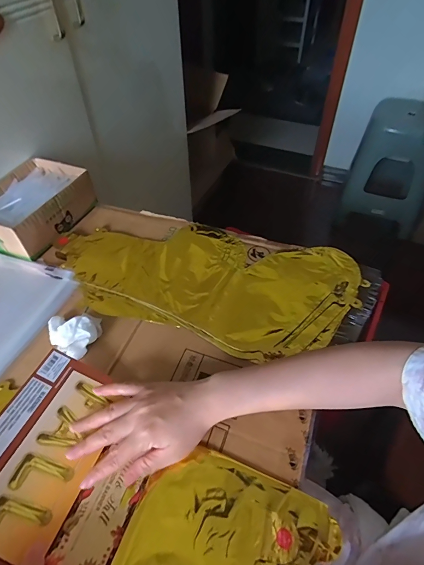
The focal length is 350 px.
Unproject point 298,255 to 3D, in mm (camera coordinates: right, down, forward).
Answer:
(142, -44, 577)

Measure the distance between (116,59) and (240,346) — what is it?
117.6cm

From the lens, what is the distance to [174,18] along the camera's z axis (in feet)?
3.446

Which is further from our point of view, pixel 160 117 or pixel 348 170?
pixel 348 170

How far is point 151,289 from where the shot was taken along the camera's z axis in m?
0.525

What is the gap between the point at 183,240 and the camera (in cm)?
59.3

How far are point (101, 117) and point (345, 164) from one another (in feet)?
5.372

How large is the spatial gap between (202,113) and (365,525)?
1.619 metres

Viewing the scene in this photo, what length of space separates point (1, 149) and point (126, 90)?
0.754 metres

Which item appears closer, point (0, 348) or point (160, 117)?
point (0, 348)

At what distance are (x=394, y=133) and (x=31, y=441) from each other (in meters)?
2.062

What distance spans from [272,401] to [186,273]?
0.248m

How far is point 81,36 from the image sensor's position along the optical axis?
115.6 centimetres

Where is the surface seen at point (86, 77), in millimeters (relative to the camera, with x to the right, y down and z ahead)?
(-270, -440, 753)

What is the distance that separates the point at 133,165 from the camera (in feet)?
4.723

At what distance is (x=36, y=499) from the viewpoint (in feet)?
1.074

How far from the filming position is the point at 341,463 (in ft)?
3.544

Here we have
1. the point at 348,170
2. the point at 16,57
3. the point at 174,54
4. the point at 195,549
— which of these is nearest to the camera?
the point at 195,549

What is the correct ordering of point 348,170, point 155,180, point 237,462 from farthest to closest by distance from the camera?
point 348,170 → point 155,180 → point 237,462

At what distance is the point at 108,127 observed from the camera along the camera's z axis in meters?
1.357

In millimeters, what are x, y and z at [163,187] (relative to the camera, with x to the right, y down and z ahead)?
(-206, -402, 1482)

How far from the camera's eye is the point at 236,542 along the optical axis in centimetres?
32.7

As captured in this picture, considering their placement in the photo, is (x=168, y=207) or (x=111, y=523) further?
(x=168, y=207)
